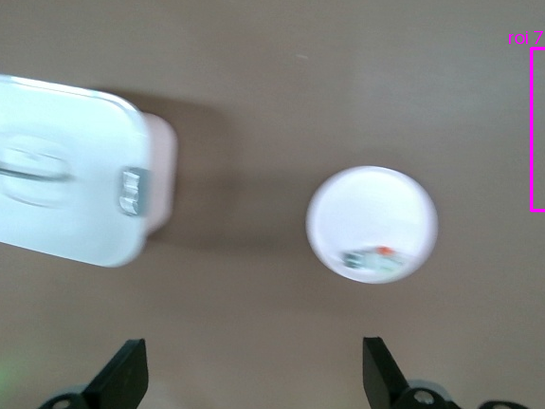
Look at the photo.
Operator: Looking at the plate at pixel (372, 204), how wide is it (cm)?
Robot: 20.1 cm
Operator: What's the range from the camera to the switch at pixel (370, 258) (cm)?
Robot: 56.3 cm
